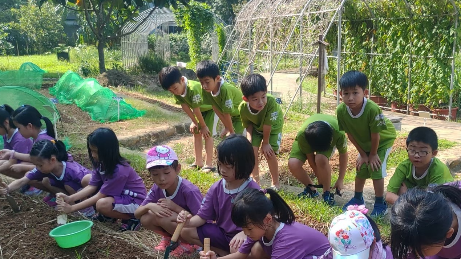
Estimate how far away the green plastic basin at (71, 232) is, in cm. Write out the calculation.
Opposite edges: (49, 235), (93, 223)
Real span ~ 34.3 cm
Apparent span = sqrt((93 - 49)**2 + (235 - 223)**2) = 46 px
Focal length ~ 480 px
Distance = focal length * real span / apparent span = 480 * 34.3 / 46 = 357.9 cm
